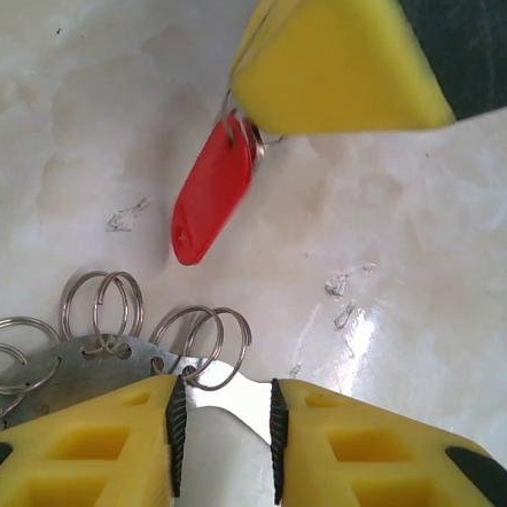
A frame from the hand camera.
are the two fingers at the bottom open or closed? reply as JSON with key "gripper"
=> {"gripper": "open"}
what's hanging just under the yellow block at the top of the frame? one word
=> Tag
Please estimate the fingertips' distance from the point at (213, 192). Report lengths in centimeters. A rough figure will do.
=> approx. 5 cm
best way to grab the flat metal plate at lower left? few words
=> Pinch its edge, clear of the loose rings
